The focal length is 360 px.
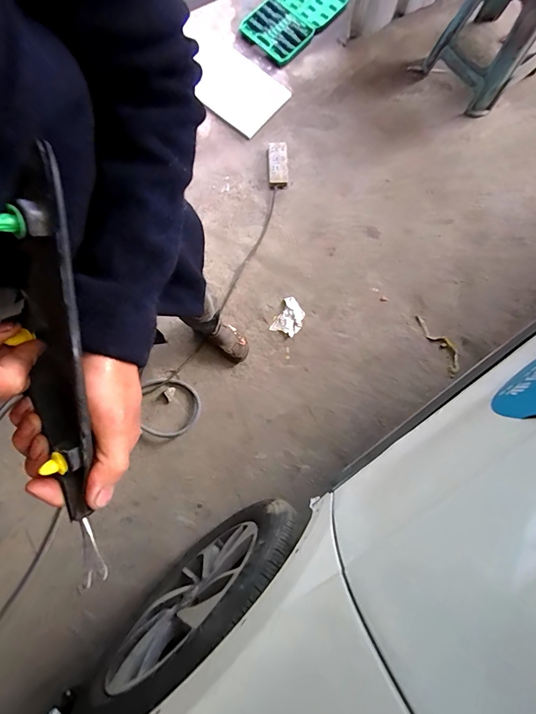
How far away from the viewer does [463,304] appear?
1.460 metres

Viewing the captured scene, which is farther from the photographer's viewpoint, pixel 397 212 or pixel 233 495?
pixel 397 212

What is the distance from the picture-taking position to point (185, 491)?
1.314 metres

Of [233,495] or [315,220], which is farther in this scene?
[315,220]

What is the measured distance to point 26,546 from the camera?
51.60 inches

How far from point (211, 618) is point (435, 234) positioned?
1.518 m

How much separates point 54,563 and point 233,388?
887 millimetres

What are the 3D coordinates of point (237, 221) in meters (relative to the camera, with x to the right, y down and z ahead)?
(-0.128, -0.571, 1.485)

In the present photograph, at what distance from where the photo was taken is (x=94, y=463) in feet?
0.805

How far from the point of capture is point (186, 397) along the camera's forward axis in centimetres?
136.6

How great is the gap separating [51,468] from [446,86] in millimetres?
2168

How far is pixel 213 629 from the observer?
0.710 m

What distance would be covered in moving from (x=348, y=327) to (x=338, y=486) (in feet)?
2.253

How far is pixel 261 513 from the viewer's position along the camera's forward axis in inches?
43.48

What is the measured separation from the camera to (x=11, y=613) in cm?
129.4

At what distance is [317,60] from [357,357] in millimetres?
1460

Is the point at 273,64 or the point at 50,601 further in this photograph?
the point at 273,64

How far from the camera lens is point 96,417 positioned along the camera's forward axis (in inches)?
9.65

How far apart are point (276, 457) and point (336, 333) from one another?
52.9 centimetres

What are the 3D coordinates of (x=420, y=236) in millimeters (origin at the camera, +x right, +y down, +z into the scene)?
(641, -509, 1491)

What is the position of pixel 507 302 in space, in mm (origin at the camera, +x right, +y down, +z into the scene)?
(965, -221, 1444)
